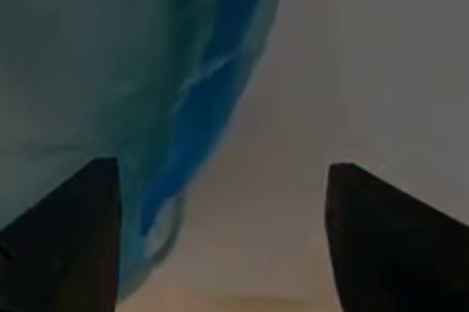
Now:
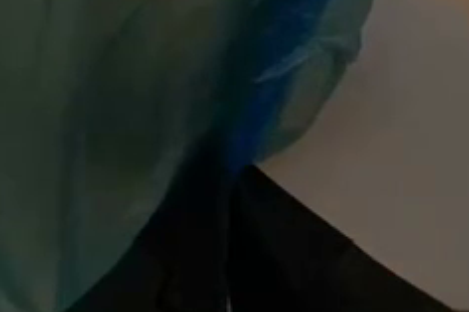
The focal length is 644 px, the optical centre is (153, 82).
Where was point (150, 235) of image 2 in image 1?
on the gripper
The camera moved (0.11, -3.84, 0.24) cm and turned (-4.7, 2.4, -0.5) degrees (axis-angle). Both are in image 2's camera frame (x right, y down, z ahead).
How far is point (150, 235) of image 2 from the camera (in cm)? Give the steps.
In image 1: it moves with the camera, so can't triangulate
Depth ≈ 7.5 cm
